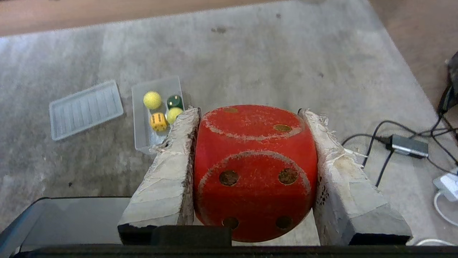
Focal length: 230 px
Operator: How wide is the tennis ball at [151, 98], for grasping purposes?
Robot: approx. 2.6 in
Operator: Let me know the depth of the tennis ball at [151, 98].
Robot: approx. 33.2 in
